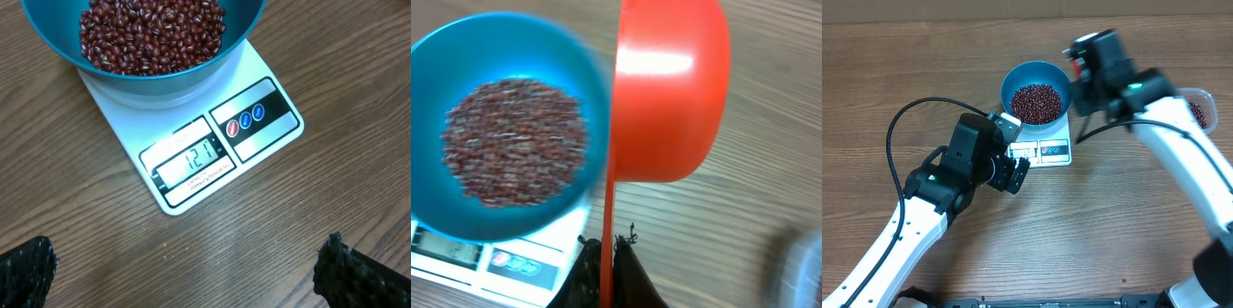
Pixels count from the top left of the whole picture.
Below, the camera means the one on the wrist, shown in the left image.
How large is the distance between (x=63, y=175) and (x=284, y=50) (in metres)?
0.250

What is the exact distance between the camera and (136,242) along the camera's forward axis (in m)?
0.237

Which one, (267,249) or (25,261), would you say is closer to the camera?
(25,261)

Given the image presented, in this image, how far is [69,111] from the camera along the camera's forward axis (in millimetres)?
258

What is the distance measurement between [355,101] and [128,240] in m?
0.256

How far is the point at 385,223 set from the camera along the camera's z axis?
10.22 inches

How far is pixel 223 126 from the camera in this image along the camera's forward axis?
24.7 centimetres

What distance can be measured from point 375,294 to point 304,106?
23.0 cm

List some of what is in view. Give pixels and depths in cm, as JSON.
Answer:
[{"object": "black panel", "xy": [254, 113], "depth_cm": 25.3}, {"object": "scale", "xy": [276, 128], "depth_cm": 25.4}]

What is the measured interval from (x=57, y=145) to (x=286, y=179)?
214 mm

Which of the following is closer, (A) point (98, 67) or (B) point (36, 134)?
(A) point (98, 67)

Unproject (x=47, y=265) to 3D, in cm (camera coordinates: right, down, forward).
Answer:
(-5.3, 3.7, 8.9)

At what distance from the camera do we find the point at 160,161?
23.6 centimetres

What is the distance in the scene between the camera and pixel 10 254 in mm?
74

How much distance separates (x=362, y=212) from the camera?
26.0 centimetres

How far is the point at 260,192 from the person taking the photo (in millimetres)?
256

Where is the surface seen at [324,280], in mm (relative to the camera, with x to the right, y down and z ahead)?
(42, 44, 99)
